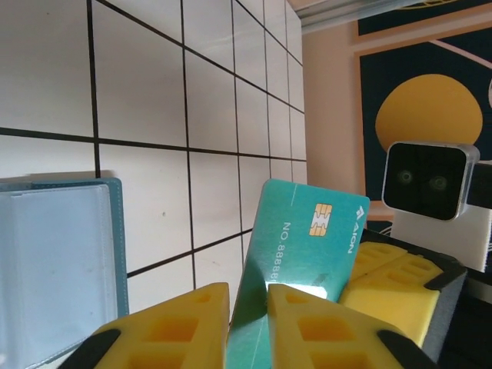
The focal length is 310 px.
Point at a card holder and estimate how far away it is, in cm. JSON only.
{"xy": [58, 288], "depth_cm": 17.5}
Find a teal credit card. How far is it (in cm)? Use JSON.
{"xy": [308, 227], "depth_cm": 10.2}
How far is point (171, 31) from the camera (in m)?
0.277
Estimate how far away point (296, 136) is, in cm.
59.0
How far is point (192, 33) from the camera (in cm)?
30.6
